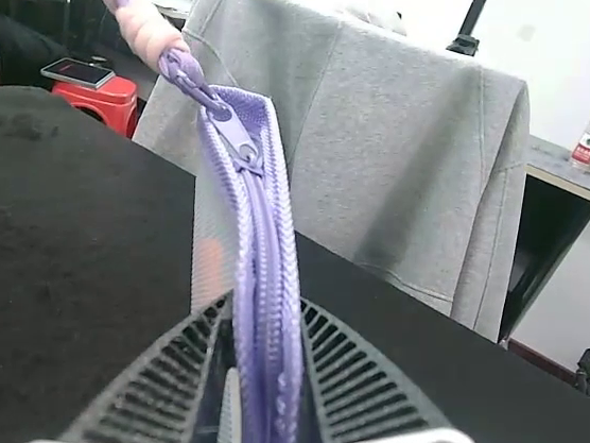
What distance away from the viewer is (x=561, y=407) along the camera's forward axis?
0.410m

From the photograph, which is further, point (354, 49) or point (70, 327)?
point (354, 49)

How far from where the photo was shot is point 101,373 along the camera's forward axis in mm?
314

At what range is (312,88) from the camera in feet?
1.899

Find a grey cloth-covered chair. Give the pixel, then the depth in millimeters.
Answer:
(385, 154), 567 millimeters

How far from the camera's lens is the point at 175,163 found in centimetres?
61.5

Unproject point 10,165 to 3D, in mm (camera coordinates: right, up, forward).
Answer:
(-290, 57, 492)

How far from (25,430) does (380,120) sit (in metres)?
0.448

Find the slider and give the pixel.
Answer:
[235, 138]

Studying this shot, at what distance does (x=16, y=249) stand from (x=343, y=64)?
1.288 ft

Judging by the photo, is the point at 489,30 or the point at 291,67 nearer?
the point at 291,67

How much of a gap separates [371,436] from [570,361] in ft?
6.021

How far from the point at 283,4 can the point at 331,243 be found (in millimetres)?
298

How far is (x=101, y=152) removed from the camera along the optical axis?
0.567 meters

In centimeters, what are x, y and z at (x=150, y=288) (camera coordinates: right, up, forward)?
(-11.9, -5.5, 39.4)

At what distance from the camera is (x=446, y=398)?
0.379 metres

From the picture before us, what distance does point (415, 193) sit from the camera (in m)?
0.561

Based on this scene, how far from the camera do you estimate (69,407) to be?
289mm

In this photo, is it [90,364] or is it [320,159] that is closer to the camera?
[90,364]
